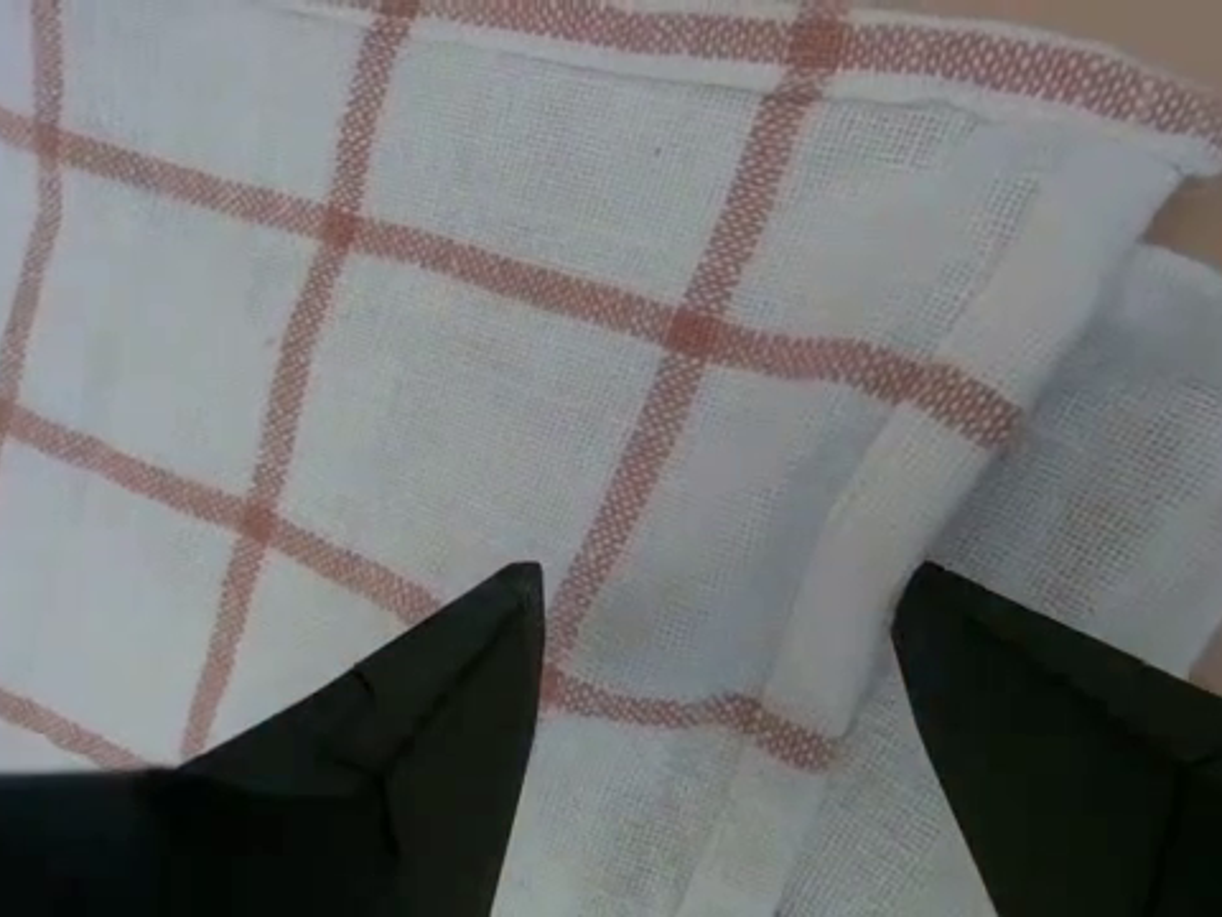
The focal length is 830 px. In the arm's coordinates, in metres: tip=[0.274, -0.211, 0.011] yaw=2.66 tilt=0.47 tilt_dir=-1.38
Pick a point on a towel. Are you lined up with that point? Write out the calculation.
Towel: at (482, 383)
Where the gripper would land: (753, 587)
Gap right in the picture ≈ -0.046 m
Gap up in the picture ≈ 0.031 m
Picture right, in the arm's axes = (cos(yaw), sin(yaw)) = (cos(2.66), sin(2.66)) = (-0.886, 0.463)
Picture up, in the arm's axes = (-sin(yaw), cos(yaw)) = (-0.463, -0.886)
Move = gap right · picture right + gap up · picture up = -0.046 · (-0.886, 0.463) + 0.031 · (-0.463, -0.886) = (0.026, -0.049) m
Goal = tip + move = (0.274, -0.211) + (0.026, -0.049) = (0.300, -0.260) m
Distance to move = √(0.026² + (-0.049)²) = 0.055 m
Lined up (within 0.02 m)? 0.055 ≥ 0.02, so no
